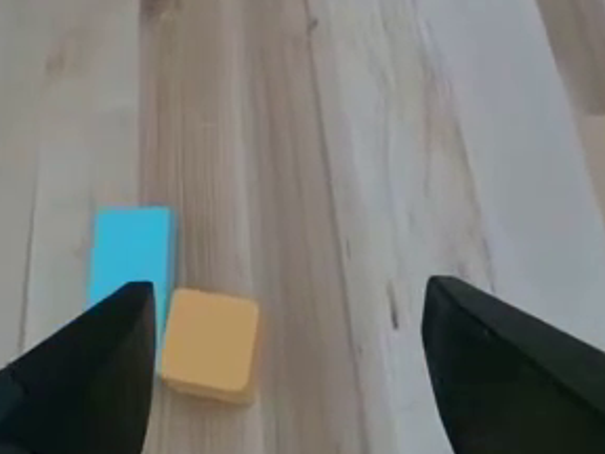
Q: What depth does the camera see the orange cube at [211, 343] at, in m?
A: The orange cube at [211, 343] sits about 0.216 m away.
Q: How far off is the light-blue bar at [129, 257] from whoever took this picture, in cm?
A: Somewhere near 24.2 cm.
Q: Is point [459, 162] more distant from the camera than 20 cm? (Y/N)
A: Y
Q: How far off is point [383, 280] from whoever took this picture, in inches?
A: Point [383, 280] sits about 10.0 in away.
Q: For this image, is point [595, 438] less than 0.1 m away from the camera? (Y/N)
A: Y
